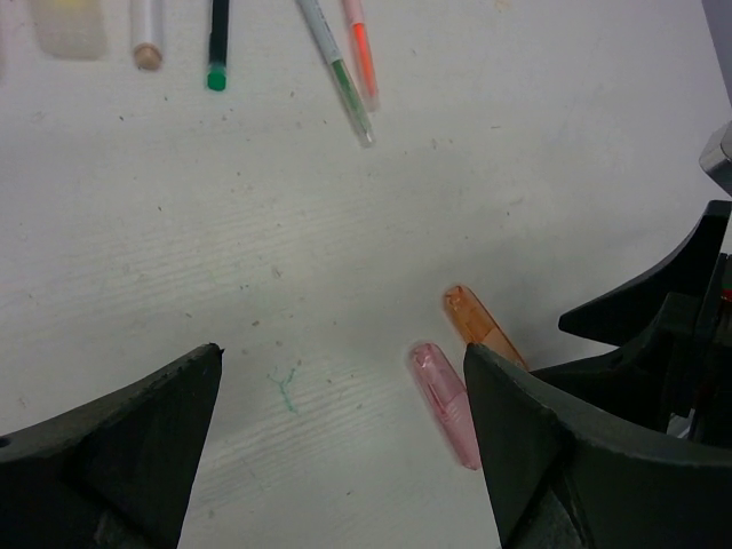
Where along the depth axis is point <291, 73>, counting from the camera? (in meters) Close to 0.260 m.
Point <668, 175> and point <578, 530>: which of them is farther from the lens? Looks like point <668, 175>.
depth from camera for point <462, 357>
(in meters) It's 0.292 m away.
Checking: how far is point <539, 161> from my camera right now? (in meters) Looks like 0.352 m.
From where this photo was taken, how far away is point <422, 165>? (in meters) Its depth is about 0.297 m.
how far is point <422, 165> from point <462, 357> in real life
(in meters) Best guess: 0.130 m.
